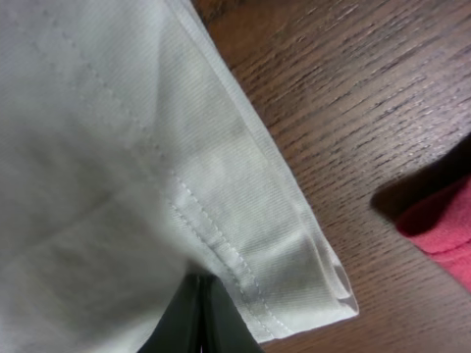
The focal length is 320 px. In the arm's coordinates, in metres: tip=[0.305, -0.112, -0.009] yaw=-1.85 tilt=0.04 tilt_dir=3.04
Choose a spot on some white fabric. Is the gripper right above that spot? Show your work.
White fabric: pixel (90, 176)
Going straight down, the gripper lands at: (199, 288)
Error right in the picture ~ -0.027 m
Error up in the picture ~ 0.039 m
Picture right, in the arm's axes = (cos(yaw), sin(yaw)) = (cos(-1.85), sin(-1.85)) = (-0.276, -0.961)
Picture up, in the arm's axes = (-sin(yaw), cos(yaw)) = (0.961, -0.276)
Move = error right * picture right + error up * picture up = -0.027 * (-0.276, -0.961) + 0.039 * (0.961, -0.276) = (0.045, 0.015) m
New position = tip + move = (0.305, -0.112) + (0.045, 0.015) = (0.350, -0.097) m
Length of the move = sqrt(0.045**2 + 0.015**2) = 0.047 m
Lined up (within 0.02 m)? 0.047 >= 0.02, so no
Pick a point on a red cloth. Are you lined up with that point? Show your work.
Red cloth: pixel (459, 225)
Going straight down, the gripper lands at: (199, 288)
Error right in the picture ~ 0.061 m
Error up in the picture ~ 0.030 m
Picture right, in the arm's axes = (cos(yaw), sin(yaw)) = (cos(-1.85), sin(-1.85)) = (-0.276, -0.961)
Picture up, in the arm's axes = (-sin(yaw), cos(yaw)) = (0.961, -0.276)
Move = error right * picture right + error up * picture up = 0.061 * (-0.276, -0.961) + 0.030 * (0.961, -0.276) = (0.012, -0.067) m
New position = tip + move = (0.305, -0.112) + (0.012, -0.067) = (0.317, -0.179) m
Length of the move = sqrt(0.012**2 + (-0.067)**2) = 0.068 m
Lined up (within 0.02 m)? 0.068 >= 0.02, so no
